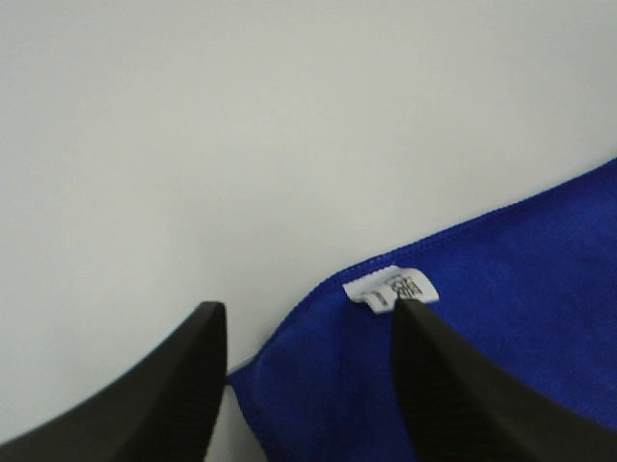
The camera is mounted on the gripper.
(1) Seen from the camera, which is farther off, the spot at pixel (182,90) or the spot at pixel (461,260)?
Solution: It would be the spot at pixel (182,90).
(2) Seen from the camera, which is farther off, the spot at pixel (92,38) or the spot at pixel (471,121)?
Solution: It would be the spot at pixel (92,38).
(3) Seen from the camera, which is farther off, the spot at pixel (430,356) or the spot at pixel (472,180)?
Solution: It would be the spot at pixel (472,180).
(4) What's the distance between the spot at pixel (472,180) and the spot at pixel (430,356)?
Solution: Somewhere around 0.161 meters.
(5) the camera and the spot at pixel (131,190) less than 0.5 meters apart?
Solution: yes
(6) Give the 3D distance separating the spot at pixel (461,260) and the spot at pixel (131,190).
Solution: About 0.169 meters.
